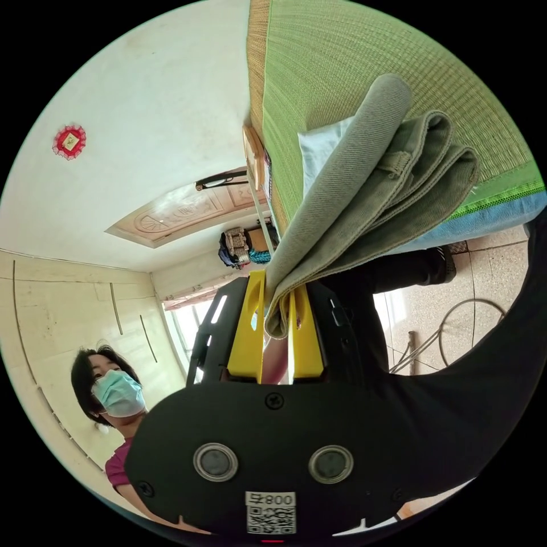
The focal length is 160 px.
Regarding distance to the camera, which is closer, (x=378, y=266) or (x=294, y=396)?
(x=294, y=396)

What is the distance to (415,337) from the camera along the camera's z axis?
80.8cm

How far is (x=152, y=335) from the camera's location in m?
3.062

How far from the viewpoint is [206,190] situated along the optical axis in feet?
5.415

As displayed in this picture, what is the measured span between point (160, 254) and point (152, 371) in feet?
8.626

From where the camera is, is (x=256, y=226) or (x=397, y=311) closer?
(x=397, y=311)

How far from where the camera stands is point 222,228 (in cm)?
267.3

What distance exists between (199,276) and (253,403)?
12.918ft

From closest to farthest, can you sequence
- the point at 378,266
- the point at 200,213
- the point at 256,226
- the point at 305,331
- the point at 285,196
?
the point at 305,331
the point at 378,266
the point at 285,196
the point at 200,213
the point at 256,226

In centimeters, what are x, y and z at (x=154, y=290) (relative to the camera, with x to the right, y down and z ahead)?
(-322.6, 30.6, 351.8)

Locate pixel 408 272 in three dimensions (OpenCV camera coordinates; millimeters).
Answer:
(517, -24, 498)

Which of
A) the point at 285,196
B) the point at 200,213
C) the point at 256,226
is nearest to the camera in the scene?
the point at 285,196

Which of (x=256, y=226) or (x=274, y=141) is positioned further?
(x=256, y=226)

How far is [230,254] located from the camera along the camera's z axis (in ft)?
8.779

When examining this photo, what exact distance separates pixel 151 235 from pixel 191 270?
153.3 cm

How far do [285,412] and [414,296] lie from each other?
1.186 meters

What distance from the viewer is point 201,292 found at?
3530 millimetres

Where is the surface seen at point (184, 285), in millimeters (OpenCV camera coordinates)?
(-2240, 171, 3543)

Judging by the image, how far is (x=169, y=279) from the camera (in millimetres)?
3512

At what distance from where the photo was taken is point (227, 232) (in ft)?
8.852

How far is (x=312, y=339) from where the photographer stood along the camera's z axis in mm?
72

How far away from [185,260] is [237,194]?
2.379m

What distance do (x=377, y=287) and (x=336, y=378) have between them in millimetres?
626
